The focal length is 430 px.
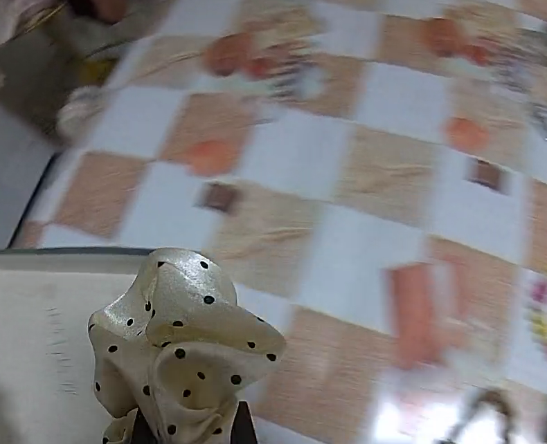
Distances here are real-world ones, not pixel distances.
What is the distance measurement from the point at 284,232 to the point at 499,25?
282mm

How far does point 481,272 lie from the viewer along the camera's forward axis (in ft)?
0.755

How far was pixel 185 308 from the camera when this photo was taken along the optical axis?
0.340 ft

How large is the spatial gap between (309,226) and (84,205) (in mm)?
162

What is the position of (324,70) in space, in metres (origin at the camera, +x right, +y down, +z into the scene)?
(0.042, -0.116, 0.310)

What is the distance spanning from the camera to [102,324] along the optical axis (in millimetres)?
101

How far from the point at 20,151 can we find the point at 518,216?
3.461 feet

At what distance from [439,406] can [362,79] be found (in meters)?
0.225

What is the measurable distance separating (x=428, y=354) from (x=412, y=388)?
0.021 metres

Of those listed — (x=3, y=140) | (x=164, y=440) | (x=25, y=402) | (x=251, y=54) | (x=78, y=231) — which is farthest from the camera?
(x=3, y=140)

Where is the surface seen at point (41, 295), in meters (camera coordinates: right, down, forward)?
(-0.158, 0.047, 0.258)

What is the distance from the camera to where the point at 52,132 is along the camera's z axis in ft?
3.709

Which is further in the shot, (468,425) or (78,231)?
(78,231)

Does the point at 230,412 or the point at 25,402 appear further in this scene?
the point at 25,402

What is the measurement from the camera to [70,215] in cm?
28.7

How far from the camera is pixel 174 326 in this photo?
0.101 meters

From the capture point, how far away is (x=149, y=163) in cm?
29.4

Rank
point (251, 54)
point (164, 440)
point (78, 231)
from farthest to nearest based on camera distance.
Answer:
point (251, 54), point (78, 231), point (164, 440)

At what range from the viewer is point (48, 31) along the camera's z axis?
1146mm

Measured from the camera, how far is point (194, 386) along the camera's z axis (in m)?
0.097

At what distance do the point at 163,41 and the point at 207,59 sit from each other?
5.7cm

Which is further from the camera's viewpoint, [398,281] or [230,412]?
[398,281]

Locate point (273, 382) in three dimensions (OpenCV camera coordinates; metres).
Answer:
(0.001, 0.087, 0.221)
